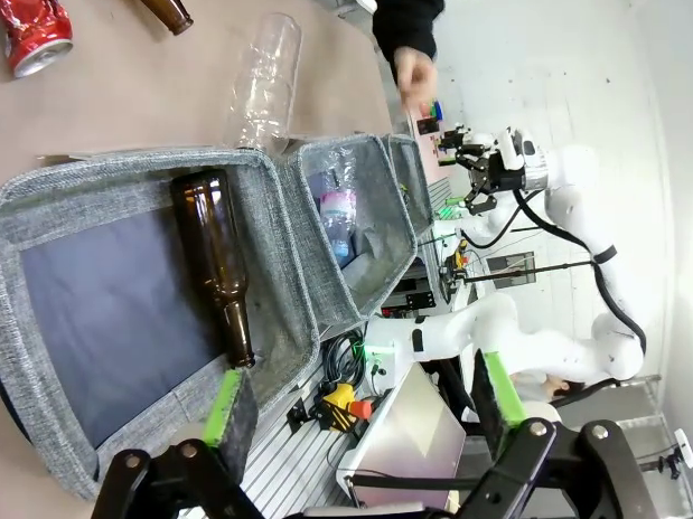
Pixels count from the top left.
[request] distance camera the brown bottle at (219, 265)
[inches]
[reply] 14.1 inches
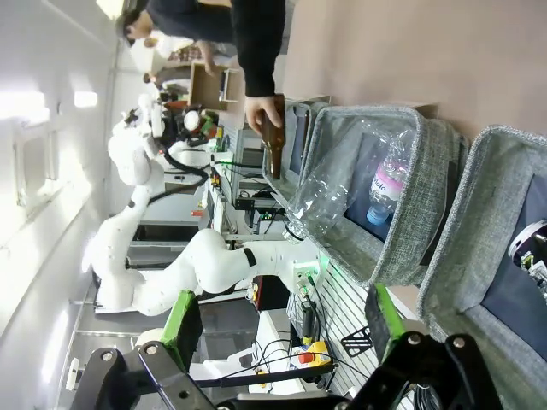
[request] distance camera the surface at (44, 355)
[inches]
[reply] 95.4 inches
